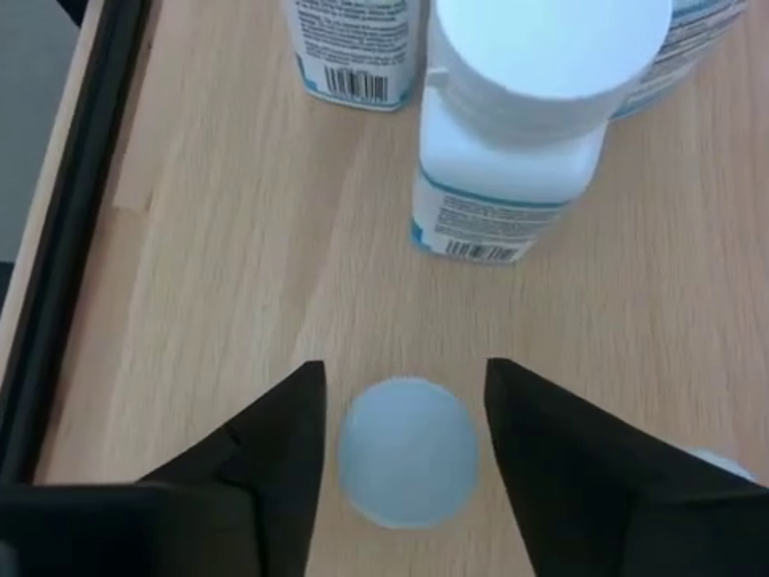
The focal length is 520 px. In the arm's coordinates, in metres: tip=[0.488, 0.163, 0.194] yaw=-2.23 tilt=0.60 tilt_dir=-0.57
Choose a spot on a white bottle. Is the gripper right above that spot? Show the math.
White bottle: pixel (539, 63)
Spot straight below the gripper: (405, 384)
Offset right in the image: about 0.022 m
Offset up in the image: about 0.047 m
Image right, in the arm's axes = (cos(yaw), sin(yaw)) = (cos(-2.23), sin(-2.23)) = (-0.612, -0.790)
Image up, in the arm's axes = (-sin(yaw), cos(yaw)) = (0.790, -0.612)
Move = offset right * image right + offset up * image up = 0.022 * (-0.612, -0.790) + 0.047 * (0.790, -0.612) = (0.024, -0.046) m
Goal = tip + move = (0.488, 0.163) + (0.024, -0.046) = (0.512, 0.117) m
Distance to move = sqrt(0.024^2 + (-0.046)^2) = 0.052 m
Lined up (within 0.02 m)? 0.052 >= 0.02, so no
